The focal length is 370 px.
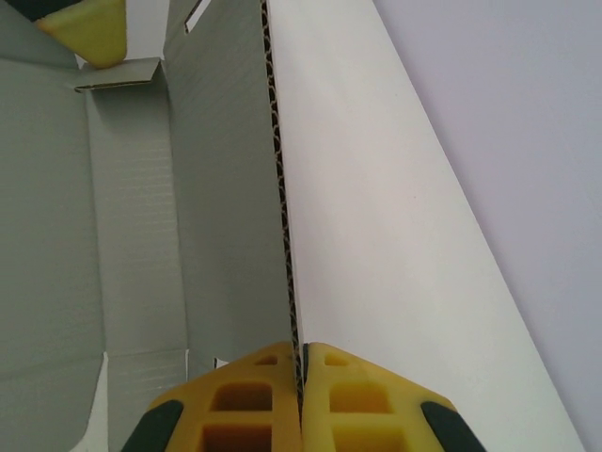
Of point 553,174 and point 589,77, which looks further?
point 553,174

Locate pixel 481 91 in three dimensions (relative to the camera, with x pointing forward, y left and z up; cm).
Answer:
(43.1, -21.0, 15.8)

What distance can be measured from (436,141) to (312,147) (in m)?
0.22

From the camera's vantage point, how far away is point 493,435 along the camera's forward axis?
1.130ft

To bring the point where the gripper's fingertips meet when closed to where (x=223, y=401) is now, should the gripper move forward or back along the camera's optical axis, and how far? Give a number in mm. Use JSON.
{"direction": "back", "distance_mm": 24}

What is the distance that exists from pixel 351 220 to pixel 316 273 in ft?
0.22

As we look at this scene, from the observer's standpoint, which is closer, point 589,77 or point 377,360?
point 377,360

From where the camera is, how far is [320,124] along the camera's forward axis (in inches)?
13.09

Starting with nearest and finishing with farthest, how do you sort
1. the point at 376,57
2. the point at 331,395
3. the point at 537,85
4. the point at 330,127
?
the point at 331,395 < the point at 330,127 < the point at 537,85 < the point at 376,57

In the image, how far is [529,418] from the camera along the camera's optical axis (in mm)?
392

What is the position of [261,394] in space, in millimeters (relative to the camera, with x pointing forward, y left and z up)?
(72, 8, -33)

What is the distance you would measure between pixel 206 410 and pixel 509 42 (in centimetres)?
47.1

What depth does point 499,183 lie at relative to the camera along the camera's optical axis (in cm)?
44.7

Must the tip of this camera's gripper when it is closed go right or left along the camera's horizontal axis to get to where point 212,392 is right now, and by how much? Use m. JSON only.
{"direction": "left", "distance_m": 0.018}

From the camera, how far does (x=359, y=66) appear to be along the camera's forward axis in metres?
0.41

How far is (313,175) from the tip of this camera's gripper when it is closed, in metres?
0.23

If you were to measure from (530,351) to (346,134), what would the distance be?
1.130 feet

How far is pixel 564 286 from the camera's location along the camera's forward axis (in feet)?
1.41

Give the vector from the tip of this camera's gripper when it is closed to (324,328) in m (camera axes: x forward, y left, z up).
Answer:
(0.171, -0.015, -0.038)

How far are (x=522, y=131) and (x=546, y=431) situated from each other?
1.105 feet

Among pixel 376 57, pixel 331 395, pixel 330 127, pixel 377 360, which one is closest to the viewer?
pixel 331 395

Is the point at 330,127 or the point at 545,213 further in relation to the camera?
the point at 545,213

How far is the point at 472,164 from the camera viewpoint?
0.46 metres

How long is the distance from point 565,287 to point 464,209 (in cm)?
14.6

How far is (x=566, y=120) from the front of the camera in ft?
1.24

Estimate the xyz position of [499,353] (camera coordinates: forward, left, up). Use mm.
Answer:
(396, -214, -139)

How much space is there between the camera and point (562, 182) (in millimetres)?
398
